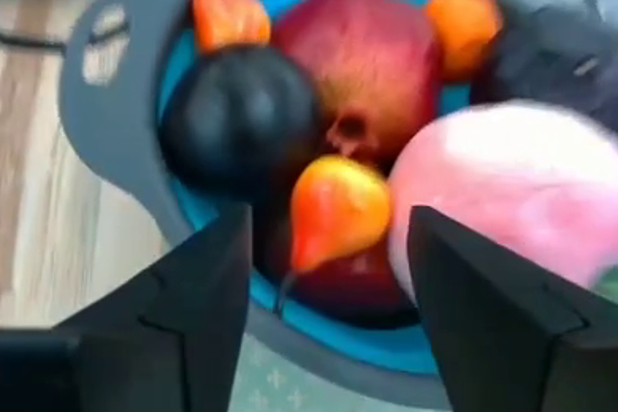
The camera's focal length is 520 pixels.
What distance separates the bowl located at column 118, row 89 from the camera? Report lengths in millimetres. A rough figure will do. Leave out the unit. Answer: 162
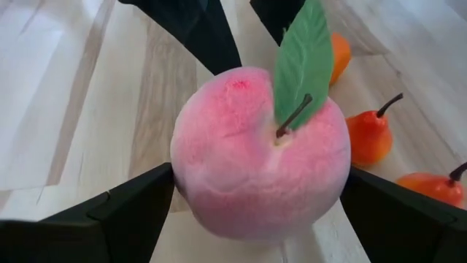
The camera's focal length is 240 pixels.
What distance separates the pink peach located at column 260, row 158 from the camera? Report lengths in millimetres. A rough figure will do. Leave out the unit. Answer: 76
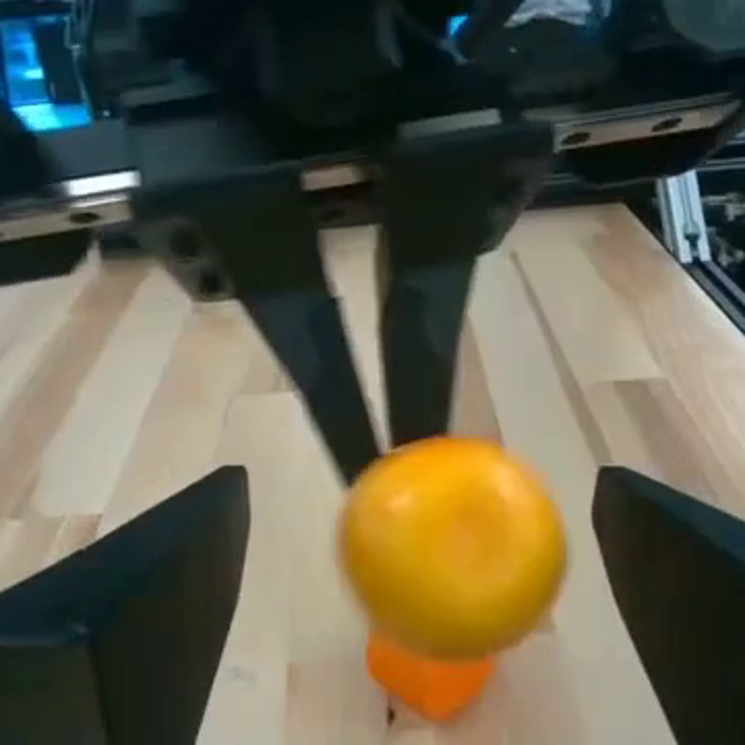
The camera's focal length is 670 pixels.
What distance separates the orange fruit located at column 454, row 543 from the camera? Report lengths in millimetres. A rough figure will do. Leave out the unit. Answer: 106
